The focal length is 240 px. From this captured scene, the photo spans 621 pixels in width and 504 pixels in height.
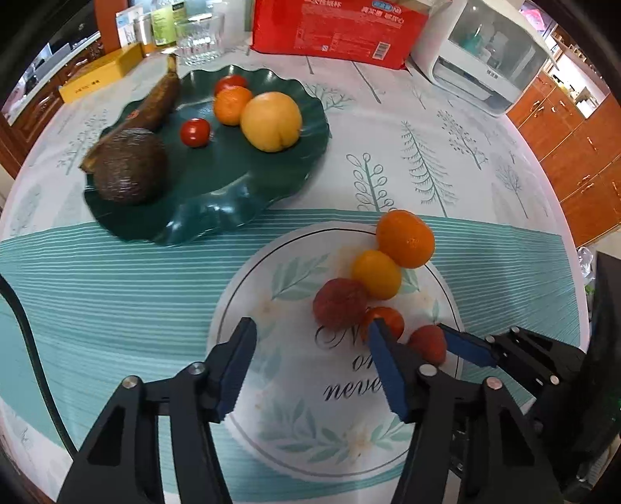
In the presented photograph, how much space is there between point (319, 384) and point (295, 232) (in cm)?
11.0

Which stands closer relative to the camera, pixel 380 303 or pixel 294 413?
pixel 294 413

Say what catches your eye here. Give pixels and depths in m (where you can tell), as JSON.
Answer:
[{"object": "small white countertop appliance", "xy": [481, 54]}, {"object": "yellow box", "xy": [103, 71]}, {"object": "tree-print tablecloth", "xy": [427, 154], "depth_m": 0.238}]

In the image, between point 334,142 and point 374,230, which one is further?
point 334,142

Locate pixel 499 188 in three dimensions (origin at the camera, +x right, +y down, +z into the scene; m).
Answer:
(0.275, -0.108, 0.253)

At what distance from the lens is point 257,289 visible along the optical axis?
6.26 inches

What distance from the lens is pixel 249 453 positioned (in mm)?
120

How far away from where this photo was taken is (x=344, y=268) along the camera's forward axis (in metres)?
0.17

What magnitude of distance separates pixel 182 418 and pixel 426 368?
0.08 metres

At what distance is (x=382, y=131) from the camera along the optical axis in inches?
9.30

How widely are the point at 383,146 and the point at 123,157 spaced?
0.24 m

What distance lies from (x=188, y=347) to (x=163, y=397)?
82 mm

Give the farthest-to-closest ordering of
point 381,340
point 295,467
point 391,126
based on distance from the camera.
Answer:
point 391,126, point 295,467, point 381,340

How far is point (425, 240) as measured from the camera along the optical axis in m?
0.15

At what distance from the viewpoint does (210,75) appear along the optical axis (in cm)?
20.3

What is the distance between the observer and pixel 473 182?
0.24m

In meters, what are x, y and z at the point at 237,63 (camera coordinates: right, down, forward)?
(-0.109, -0.303, 0.256)

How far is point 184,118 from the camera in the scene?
7.58 inches
